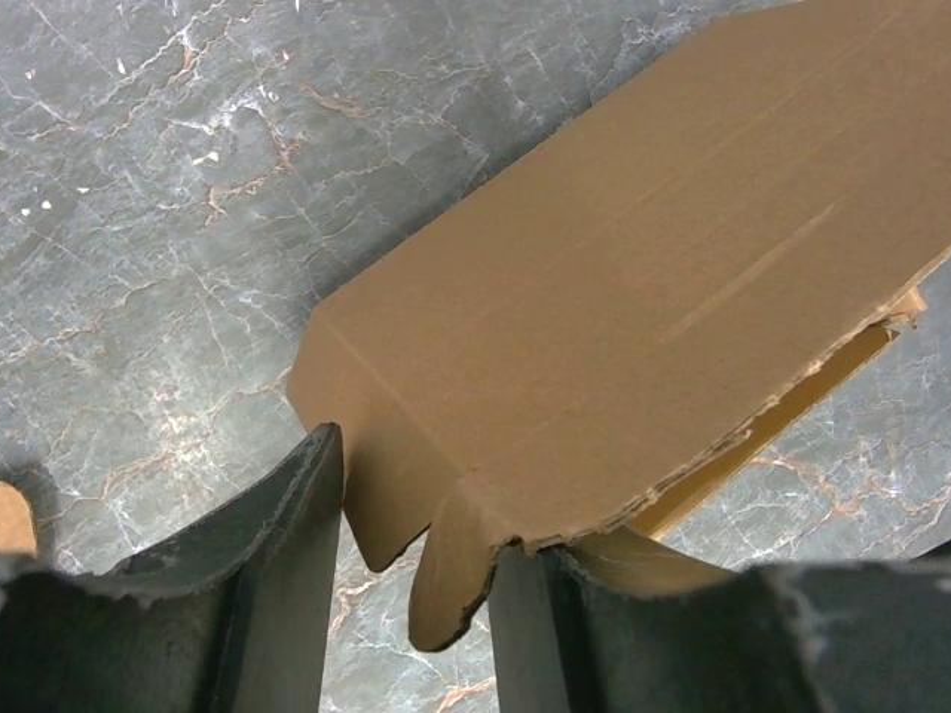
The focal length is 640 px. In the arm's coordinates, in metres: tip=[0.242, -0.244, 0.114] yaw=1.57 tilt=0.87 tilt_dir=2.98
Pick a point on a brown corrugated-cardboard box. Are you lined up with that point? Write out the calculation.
Brown corrugated-cardboard box: at (556, 364)
Spot straight below the gripper: (407, 438)
Offset right in the picture ≈ 0.022 m
Offset up in the picture ≈ 0.018 m
Picture right, in the arm's axes = (cos(yaw), sin(yaw)) = (cos(1.57), sin(1.57)) = (0.001, 1.000)
Picture up, in the arm's axes = (-sin(yaw), cos(yaw)) = (-1.000, 0.001)
Move = offset right × picture right + offset up × picture up = 0.022 × (0.001, 1.000) + 0.018 × (-1.000, 0.001) = (-0.018, 0.022) m
Target = tip + move = (0.242, -0.244) + (-0.018, 0.022) = (0.224, -0.222) m
Distance to move = √((-0.018)² + 0.022²) = 0.028 m
Lined up (within 0.02 m)? 0.028 ≥ 0.02, so no
